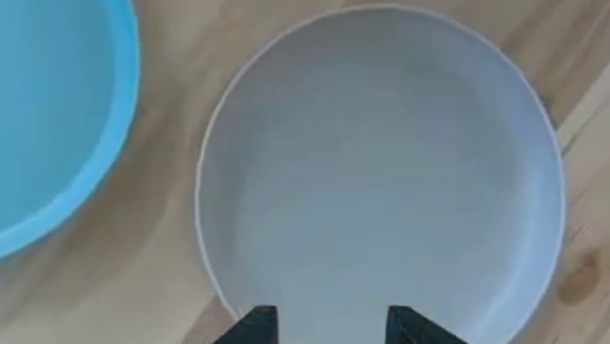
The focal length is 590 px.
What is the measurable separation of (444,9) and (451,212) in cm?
10.6

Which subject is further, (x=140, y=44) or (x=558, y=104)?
(x=558, y=104)

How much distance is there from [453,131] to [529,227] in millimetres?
65

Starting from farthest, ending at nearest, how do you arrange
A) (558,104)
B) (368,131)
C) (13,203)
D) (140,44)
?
(558,104) → (368,131) → (140,44) → (13,203)

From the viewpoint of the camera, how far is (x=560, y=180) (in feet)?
1.000

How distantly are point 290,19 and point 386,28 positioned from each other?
50 millimetres

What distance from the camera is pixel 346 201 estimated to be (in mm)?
298

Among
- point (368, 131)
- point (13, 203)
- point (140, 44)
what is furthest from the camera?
point (368, 131)

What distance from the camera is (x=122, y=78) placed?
10.62 inches

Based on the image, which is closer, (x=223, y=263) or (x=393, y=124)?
(x=223, y=263)

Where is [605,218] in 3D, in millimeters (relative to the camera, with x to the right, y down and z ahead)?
(168, 26, 332)

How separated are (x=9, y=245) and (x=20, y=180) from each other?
1.21 inches

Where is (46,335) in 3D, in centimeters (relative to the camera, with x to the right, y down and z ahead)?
(-12.0, 7.6, 26.0)

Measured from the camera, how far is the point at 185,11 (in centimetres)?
28.7

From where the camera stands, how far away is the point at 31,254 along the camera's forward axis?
0.860 ft

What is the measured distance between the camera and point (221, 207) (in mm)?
284

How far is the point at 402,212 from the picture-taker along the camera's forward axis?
305mm

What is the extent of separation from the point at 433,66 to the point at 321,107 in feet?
0.213

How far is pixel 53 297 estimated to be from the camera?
0.263 m

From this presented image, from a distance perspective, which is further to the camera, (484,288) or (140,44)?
(484,288)

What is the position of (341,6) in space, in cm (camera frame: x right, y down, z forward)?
(1.8, -8.3, 30.6)

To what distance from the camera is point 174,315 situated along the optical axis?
27.4 cm

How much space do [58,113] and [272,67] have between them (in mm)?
103
